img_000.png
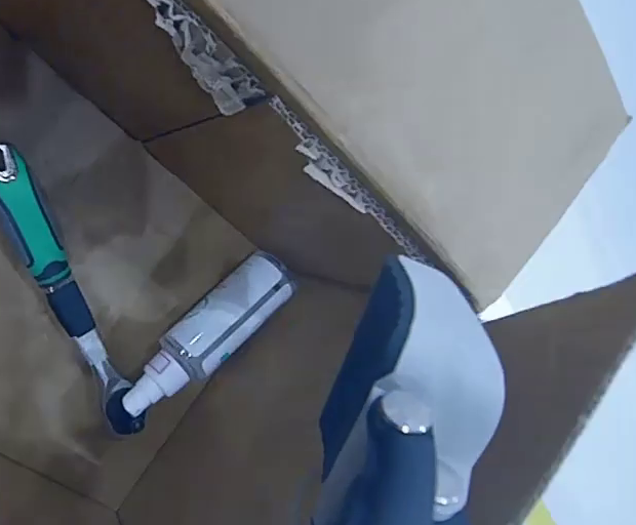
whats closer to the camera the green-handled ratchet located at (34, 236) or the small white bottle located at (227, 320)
green-handled ratchet
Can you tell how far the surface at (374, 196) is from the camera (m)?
0.223
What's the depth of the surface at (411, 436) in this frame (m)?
0.085
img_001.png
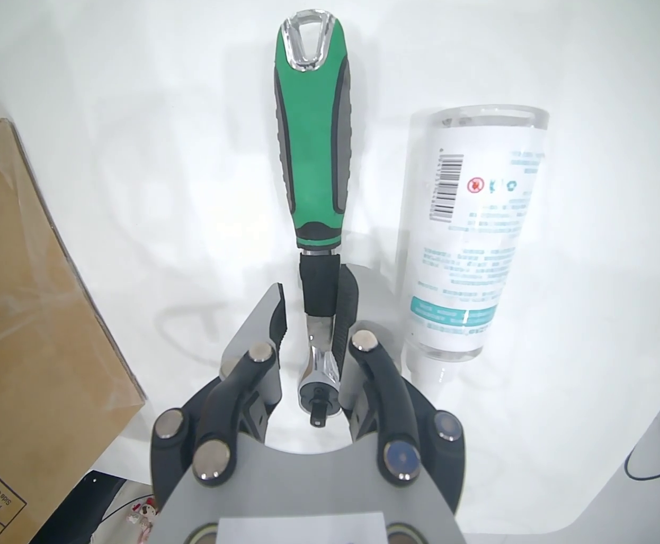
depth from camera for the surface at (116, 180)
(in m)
0.137
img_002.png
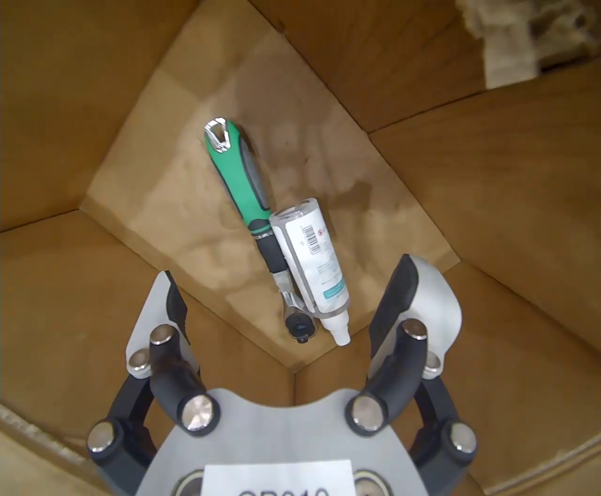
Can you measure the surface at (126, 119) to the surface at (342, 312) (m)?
0.244
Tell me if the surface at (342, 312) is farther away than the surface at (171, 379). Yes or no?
yes
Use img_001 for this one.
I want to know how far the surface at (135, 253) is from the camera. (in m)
0.157
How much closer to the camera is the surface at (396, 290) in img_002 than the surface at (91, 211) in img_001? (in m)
0.054
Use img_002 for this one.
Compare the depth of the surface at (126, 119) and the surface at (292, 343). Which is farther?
surface at (292, 343)
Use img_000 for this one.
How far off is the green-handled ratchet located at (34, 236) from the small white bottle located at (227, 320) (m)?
0.133
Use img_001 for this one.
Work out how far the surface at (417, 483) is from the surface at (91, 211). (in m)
0.210
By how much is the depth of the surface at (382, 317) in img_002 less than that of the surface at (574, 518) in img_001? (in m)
0.114
